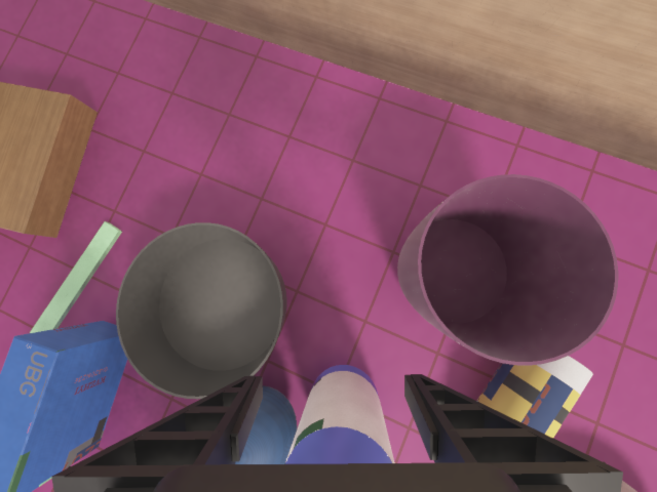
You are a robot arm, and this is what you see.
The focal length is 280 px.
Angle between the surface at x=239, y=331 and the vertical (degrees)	90
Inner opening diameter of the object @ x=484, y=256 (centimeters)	9
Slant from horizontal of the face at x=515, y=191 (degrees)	89
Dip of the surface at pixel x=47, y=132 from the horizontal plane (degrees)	0
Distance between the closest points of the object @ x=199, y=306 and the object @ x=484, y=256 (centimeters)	8
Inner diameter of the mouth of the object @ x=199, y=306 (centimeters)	12
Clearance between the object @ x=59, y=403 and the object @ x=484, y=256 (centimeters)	22
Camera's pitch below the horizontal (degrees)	82
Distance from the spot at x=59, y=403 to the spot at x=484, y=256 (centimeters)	31
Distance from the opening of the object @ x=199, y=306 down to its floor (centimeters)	4
